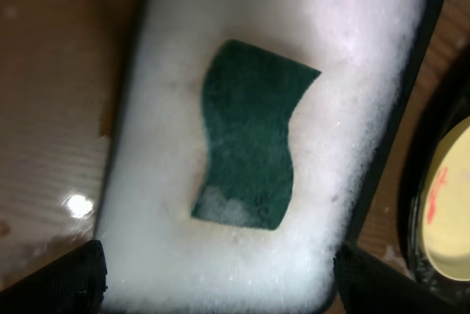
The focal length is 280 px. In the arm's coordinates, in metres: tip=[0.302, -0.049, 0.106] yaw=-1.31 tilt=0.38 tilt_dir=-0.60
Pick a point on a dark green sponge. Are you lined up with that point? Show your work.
Dark green sponge: pixel (256, 84)
Spot straight below the gripper: (177, 179)
Error right in the picture ≈ 0.049 m
Error up in the picture ≈ 0.060 m
Picture right, in the arm's axes = (cos(yaw), sin(yaw)) = (cos(-1.31), sin(-1.31)) = (0.258, -0.966)
Picture up, in the arm's axes = (-sin(yaw), cos(yaw)) = (0.966, 0.258)
Move = error right × picture right + error up × picture up = 0.049 × (0.258, -0.966) + 0.060 × (0.966, 0.258) = (0.071, -0.032) m
New position = tip + move = (0.302, -0.049) + (0.071, -0.032) = (0.373, -0.081) m
Length of the move = √(0.071² + (-0.032)²) = 0.078 m
Lined up (within 0.02 m)? 0.078 ≥ 0.02, so no
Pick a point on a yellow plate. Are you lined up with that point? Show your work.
Yellow plate: pixel (459, 216)
Spot straight below the gripper: (177, 179)
Error right in the picture ≈ 0.298 m
Error up in the picture ≈ -0.068 m
Picture right, in the arm's axes = (cos(yaw), sin(yaw)) = (cos(-1.31), sin(-1.31)) = (0.258, -0.966)
Picture up, in the arm's axes = (-sin(yaw), cos(yaw)) = (0.966, 0.258)
Move = error right × picture right + error up × picture up = 0.298 × (0.258, -0.966) + (-0.068) × (0.966, 0.258) = (0.011, -0.305) m
New position = tip + move = (0.302, -0.049) + (0.011, -0.305) = (0.313, -0.354) m
Length of the move = √(0.011² + (-0.305)²) = 0.305 m
Lined up (within 0.02 m)? 0.305 ≥ 0.02, so no
